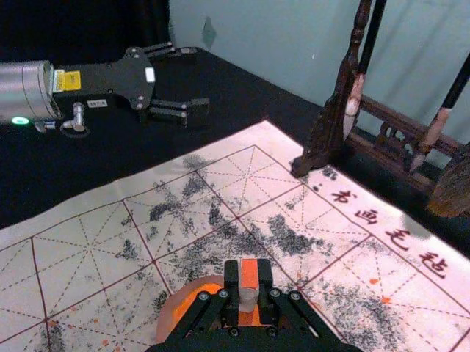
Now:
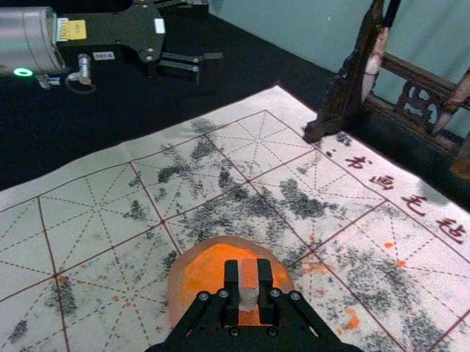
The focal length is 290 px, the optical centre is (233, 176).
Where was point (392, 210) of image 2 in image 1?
[376, 245]
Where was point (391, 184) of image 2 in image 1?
[376, 218]
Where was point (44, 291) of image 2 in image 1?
[34, 337]
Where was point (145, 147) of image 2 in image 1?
[137, 184]
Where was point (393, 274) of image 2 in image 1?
[378, 311]
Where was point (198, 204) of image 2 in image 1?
[189, 243]
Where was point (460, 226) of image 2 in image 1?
[442, 260]
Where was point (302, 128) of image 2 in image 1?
[290, 163]
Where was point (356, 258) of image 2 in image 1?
[342, 295]
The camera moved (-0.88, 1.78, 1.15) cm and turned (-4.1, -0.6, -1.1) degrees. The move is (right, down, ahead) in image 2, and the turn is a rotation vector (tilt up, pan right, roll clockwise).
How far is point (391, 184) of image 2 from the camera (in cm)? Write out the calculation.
In image 1: (376, 218)
Lens distortion: small
With the camera's turn undone = (376, 218) rotated by (4.1, 0.6, 1.1) degrees = (378, 200)
Disparity in y = 200 - 184 = 16 px
Pixels from centre = 200 - 176 = 24 px
Depth = (focal length * move down - pixels from centre * move ahead) / disparity = (290 * 1.78 - 24 * 1.15) / 16 = (516.2 - 27.6) / 16 = 488.6 / 16 = 30.5 cm
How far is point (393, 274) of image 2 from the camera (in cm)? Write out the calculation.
In image 1: (378, 311)
Lens distortion: small
With the camera's turn undone = (378, 311) rotated by (4.1, 0.6, 1.1) degrees = (375, 290)
Disparity in x = 375 - 393 = -18 px
Pixels from centre = 375 - 233 = 142 px
Depth = (focal length * move right - pixels from centre * move ahead) / disparity = (290 * (-0.88) - 142 * 1.15) / (-18) = (-255.2 - 163.3) / (-18) = -418.5 / (-18) = 23.2 cm
